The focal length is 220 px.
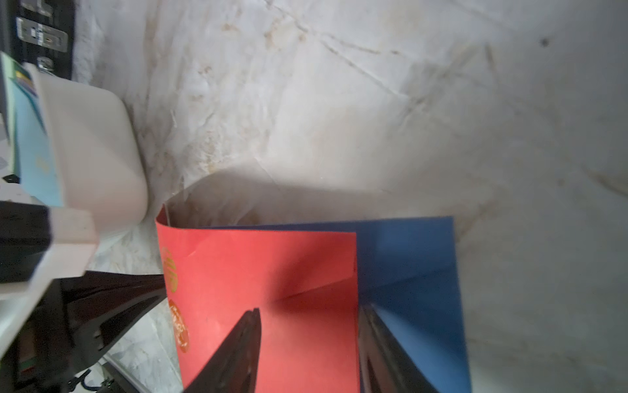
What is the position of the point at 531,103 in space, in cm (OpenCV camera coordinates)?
(6.8, -2.6, 6.7)

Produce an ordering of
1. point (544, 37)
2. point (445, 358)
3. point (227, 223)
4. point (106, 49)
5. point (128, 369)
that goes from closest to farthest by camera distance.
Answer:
point (544, 37) → point (445, 358) → point (227, 223) → point (106, 49) → point (128, 369)

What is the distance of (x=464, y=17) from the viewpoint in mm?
74

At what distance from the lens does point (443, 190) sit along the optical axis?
0.083 meters

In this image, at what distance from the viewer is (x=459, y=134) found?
0.257 ft

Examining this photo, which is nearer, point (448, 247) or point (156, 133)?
point (448, 247)

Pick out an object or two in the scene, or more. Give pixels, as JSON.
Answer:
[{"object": "light blue envelope", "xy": [37, 153]}]

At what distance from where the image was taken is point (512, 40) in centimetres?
6.8

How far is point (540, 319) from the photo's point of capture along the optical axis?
0.072 metres

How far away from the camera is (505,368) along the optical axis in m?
0.079

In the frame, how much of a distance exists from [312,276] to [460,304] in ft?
0.199

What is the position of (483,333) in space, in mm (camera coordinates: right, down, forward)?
(65, 48, 82)

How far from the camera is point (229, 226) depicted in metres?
0.162

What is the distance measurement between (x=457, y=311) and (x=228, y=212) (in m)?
0.142

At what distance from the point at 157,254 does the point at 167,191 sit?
8.1 cm

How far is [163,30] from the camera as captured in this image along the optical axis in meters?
0.181

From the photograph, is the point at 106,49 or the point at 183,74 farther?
the point at 106,49

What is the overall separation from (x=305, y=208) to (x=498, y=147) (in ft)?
0.274
